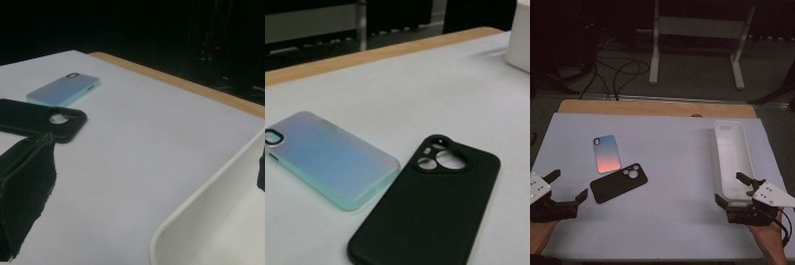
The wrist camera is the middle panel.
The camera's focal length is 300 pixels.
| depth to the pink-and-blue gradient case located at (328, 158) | 0.283 meters. |
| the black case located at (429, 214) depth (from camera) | 0.229 meters. |
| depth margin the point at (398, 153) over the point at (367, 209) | 0.064 meters. |
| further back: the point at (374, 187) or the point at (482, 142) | The point at (482, 142). |
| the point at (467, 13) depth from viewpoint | 1.503 meters. |
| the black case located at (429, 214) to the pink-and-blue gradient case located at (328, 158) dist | 0.112 meters. |
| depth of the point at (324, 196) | 0.248 meters. |
